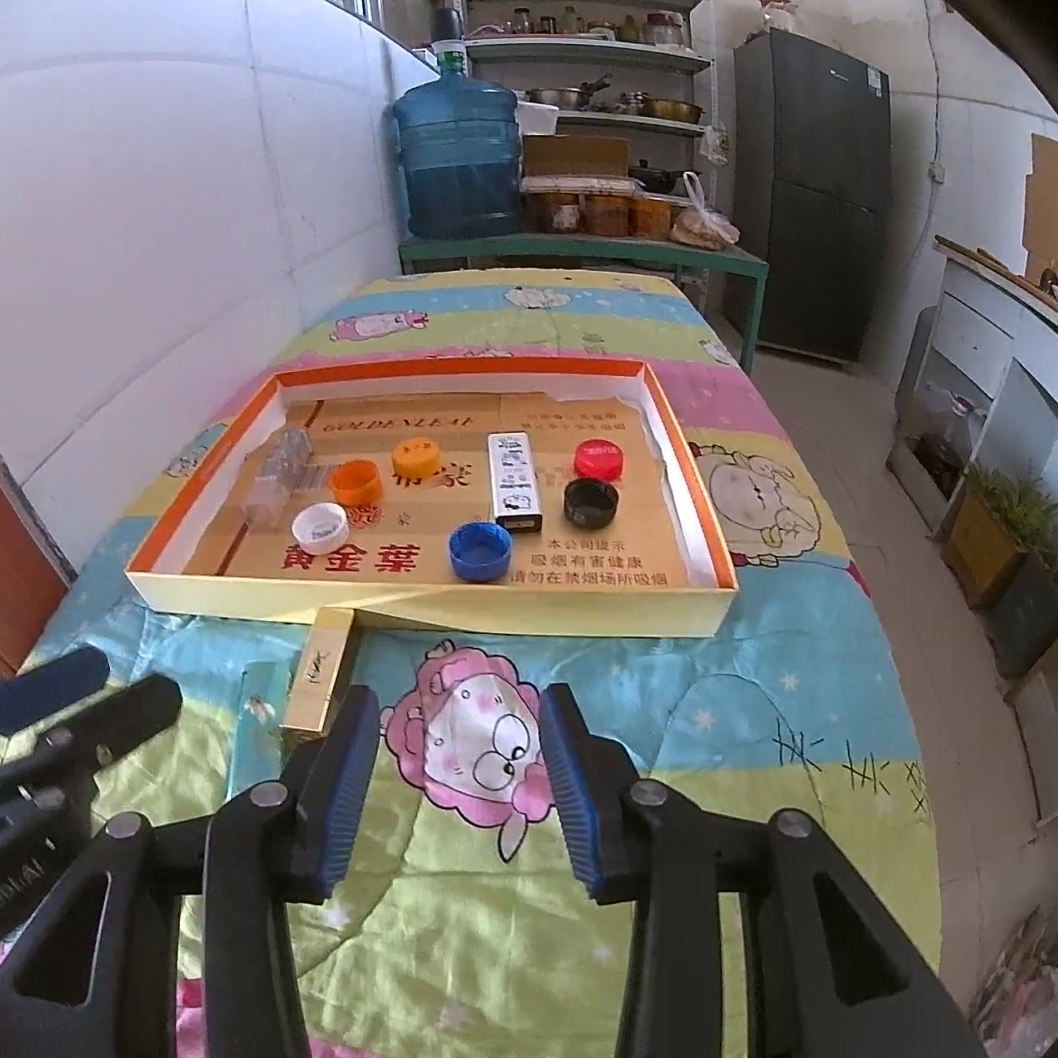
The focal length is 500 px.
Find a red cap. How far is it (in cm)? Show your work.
Location: (596, 456)
Opposite edges: (575, 454), (623, 464)
Size in pixels = √((623 - 575)² + (464 - 454)²) = 49 px
Actual size ≈ 2.9 cm
Depth = focal length × actual size / size in pixels = 500 × 2.9 / 49 = 29.6 cm
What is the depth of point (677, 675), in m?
0.20
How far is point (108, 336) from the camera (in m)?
0.28
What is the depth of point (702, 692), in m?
0.19
